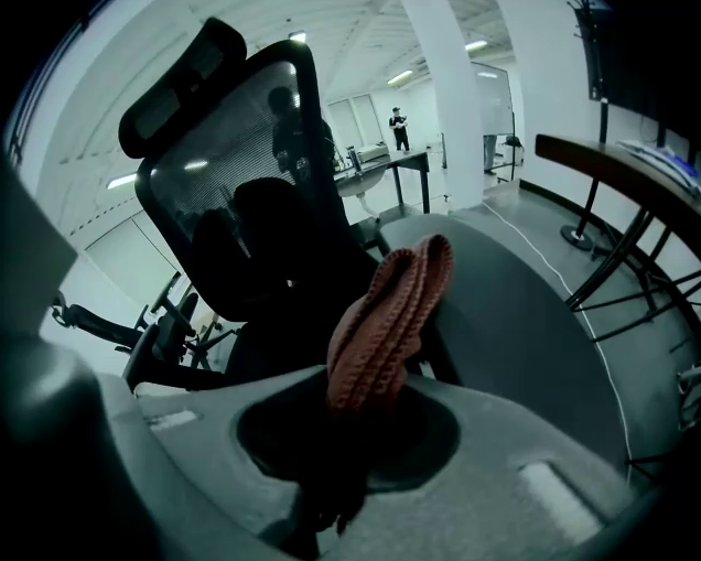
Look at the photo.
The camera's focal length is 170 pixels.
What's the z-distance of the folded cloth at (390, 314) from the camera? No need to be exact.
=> Relative to the camera, the folded cloth at (390, 314) sits at a depth of 3in.
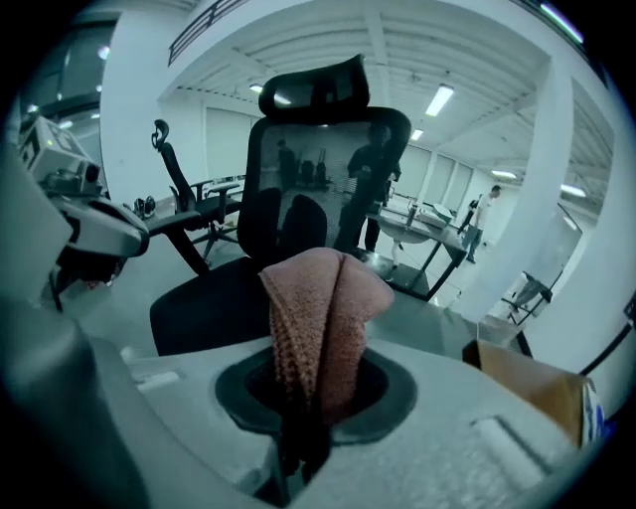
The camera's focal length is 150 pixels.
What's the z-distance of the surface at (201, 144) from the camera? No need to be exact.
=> Relative to the camera, the surface at (201, 144) sits at a depth of 98in.
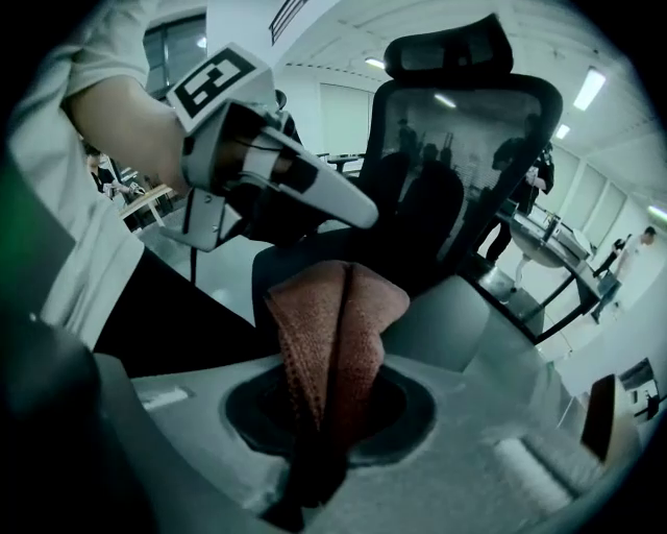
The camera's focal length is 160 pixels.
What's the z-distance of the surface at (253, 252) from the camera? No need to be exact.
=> Relative to the camera, the surface at (253, 252) sits at a depth of 53in.
